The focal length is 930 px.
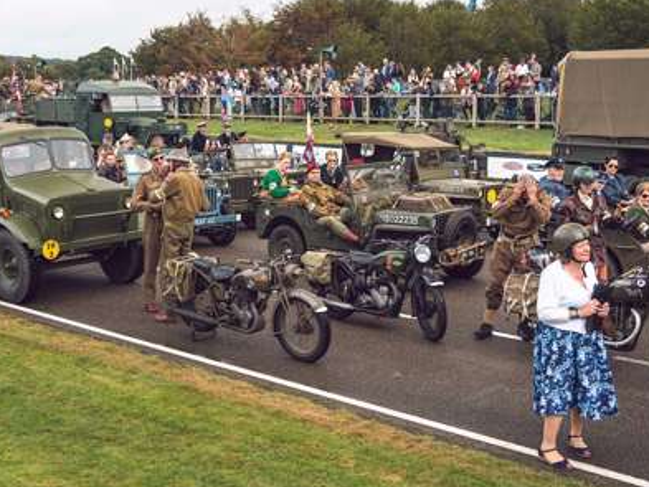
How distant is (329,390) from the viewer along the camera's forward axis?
9.11 m

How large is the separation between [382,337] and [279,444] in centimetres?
368

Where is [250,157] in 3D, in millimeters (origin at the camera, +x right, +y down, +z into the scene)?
(-1546, -1785, 19358)

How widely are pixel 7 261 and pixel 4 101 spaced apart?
2939 centimetres

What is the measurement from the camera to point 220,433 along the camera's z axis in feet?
25.3

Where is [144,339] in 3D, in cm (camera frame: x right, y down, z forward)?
(-211, 113, 1090)

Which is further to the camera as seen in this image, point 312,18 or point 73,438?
point 312,18

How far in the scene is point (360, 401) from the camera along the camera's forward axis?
28.7ft

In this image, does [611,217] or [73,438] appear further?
[611,217]

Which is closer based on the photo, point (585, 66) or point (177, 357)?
point (177, 357)

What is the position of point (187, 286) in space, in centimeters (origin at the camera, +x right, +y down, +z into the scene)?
(-160, 50, 1082)

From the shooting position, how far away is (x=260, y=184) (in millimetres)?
18598

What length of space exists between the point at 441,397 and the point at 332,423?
1.30 meters

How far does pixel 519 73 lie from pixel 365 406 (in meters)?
24.0

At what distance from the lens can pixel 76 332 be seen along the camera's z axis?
11146 mm

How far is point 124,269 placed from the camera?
13.9m

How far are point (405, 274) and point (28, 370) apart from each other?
4.34 m

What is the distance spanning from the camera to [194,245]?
17.4 m

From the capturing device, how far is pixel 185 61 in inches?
2655

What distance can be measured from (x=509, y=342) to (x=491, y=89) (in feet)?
69.8

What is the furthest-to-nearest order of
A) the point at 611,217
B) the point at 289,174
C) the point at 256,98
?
the point at 256,98
the point at 289,174
the point at 611,217

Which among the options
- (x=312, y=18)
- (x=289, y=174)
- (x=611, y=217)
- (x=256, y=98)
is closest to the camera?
(x=611, y=217)

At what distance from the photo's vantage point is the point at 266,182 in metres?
16.3
